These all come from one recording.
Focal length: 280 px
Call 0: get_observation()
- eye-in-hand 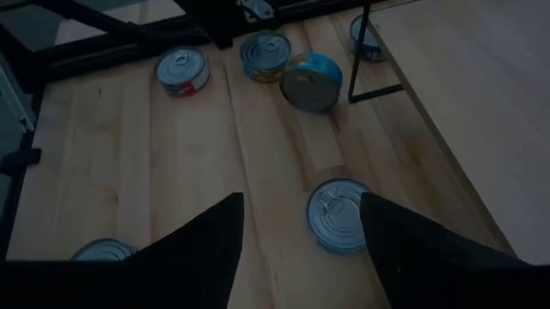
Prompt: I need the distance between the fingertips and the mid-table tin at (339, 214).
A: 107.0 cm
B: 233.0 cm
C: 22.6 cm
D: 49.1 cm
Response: C

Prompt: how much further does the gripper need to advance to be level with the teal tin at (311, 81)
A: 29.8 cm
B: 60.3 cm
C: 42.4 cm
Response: A

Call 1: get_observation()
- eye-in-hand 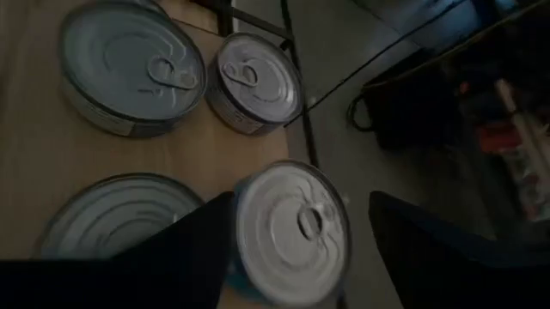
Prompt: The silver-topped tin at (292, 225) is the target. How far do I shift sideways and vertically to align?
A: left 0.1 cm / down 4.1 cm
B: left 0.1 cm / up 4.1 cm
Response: A

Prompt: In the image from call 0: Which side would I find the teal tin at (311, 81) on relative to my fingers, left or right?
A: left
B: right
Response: B

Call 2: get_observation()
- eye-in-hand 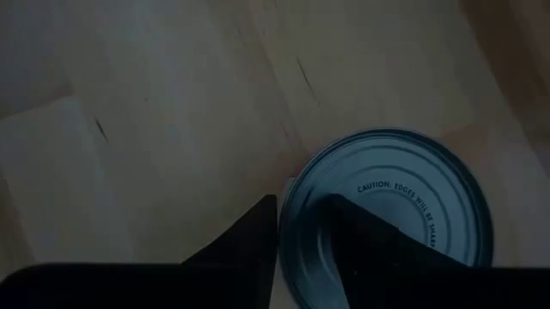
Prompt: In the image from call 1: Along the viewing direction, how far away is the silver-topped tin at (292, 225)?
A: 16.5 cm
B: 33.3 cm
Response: A

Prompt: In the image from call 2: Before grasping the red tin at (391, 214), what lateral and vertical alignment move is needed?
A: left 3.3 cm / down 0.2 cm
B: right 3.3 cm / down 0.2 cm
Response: B

